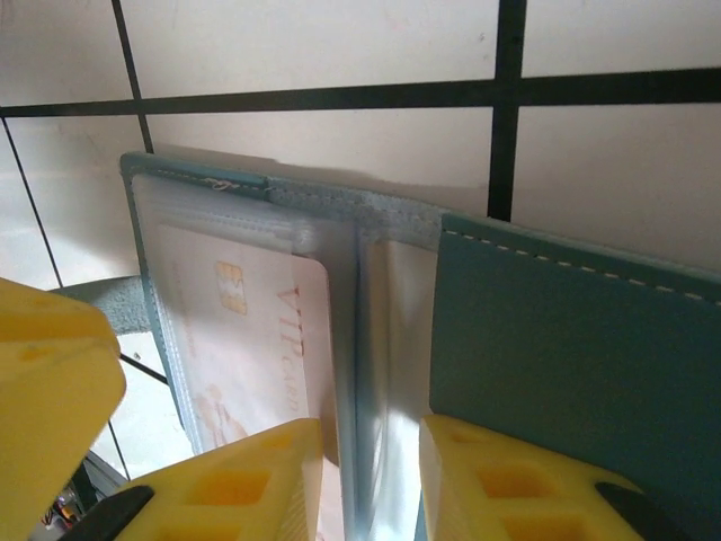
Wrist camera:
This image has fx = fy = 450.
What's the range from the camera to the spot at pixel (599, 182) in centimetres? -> Roughly 6.3 cm from the viewpoint.
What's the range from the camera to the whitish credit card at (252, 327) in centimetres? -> Roughly 9.9 cm from the viewpoint.
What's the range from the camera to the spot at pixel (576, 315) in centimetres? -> Roughly 6.3 cm from the viewpoint.
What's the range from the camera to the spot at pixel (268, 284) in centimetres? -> Roughly 9.1 cm from the viewpoint.
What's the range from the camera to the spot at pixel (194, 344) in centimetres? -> Roughly 11.8 cm from the viewpoint.
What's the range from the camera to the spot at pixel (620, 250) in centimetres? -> Roughly 6.3 cm from the viewpoint.
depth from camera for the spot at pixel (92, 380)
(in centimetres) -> I'd estimate 9.3 cm.
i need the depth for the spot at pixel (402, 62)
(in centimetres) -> 7.3 cm.
